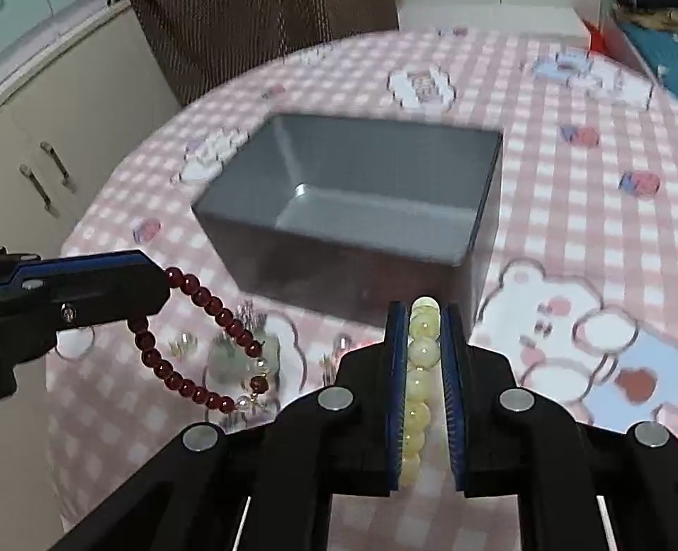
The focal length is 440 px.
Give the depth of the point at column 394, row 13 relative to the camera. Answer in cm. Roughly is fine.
It's 108 cm away.
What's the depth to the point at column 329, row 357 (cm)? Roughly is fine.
Maybe 23 cm.
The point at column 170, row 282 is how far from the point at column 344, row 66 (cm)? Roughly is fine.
approx 37 cm
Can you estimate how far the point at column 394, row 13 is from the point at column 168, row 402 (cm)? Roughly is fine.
That's roughly 120 cm.
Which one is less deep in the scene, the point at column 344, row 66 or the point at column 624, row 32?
The point at column 344, row 66 is closest.
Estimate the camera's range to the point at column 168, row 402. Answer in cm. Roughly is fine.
It's about 23 cm away.
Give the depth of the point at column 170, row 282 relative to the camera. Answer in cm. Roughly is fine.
Estimated at 14 cm.
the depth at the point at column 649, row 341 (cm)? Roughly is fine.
18 cm.
